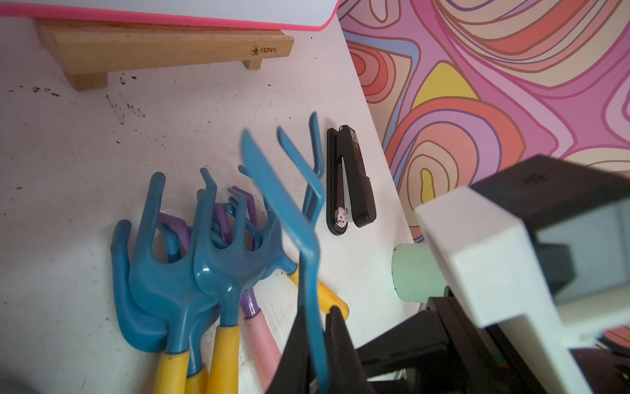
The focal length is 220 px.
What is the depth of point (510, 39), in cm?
36.3
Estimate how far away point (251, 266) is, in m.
0.189
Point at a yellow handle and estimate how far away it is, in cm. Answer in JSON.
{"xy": [224, 368], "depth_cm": 15.5}
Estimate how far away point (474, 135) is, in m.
0.435
